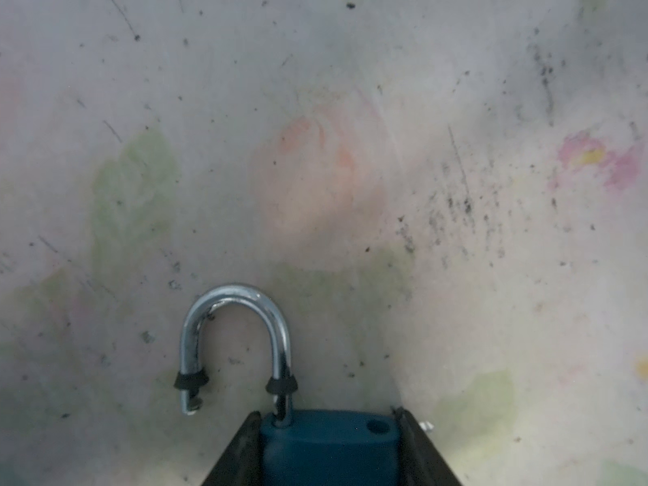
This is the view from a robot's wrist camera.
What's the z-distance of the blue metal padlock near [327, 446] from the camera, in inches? Close to 2.8 inches.
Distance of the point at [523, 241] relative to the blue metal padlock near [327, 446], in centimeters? I get 8.7 centimeters.
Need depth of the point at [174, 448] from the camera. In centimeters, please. Its depth is about 9.5 centimeters.
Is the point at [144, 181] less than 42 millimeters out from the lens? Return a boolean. false
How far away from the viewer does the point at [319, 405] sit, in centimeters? Looks like 9.3 centimeters.
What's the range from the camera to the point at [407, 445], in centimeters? Roughly 7.3 centimeters from the viewpoint.
